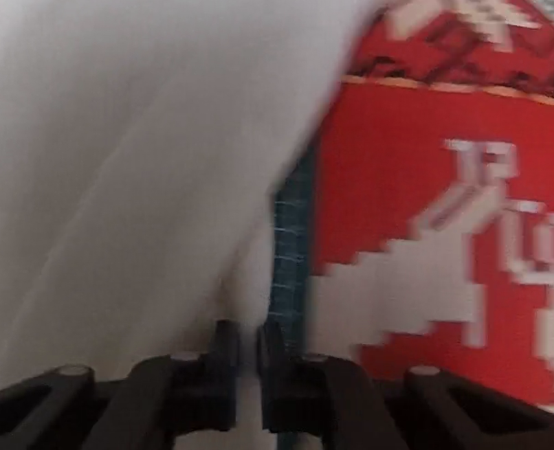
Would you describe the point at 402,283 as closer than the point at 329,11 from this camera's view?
Yes

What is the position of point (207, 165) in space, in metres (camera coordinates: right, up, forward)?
(-0.026, 0.022, 0.187)

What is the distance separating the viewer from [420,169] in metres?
0.20

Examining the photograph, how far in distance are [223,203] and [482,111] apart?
0.381ft

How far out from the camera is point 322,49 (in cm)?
20.1

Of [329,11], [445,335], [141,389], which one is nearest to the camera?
[141,389]

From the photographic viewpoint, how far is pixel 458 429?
0.07m

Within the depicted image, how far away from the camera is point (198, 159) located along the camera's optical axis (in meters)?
0.19

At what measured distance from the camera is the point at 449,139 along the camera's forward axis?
0.649 ft

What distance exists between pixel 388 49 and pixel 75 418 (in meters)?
0.19

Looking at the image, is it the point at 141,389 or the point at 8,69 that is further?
the point at 8,69

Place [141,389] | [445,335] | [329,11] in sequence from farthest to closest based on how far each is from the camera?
[329,11] > [445,335] > [141,389]

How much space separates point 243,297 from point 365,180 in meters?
0.07

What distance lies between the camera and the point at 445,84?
0.20 meters

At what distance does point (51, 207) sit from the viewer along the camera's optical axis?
18.4 centimetres

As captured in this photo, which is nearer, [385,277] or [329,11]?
[385,277]

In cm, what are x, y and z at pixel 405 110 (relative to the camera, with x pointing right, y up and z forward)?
(5.3, 4.7, 20.1)

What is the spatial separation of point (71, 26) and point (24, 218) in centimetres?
9.0

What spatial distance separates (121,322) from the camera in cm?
16.8

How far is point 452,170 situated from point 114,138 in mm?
135

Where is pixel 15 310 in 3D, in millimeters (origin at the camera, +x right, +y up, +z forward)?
(-99, -34, 174)

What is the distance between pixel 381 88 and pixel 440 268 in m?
0.08

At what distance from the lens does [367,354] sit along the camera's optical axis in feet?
0.58
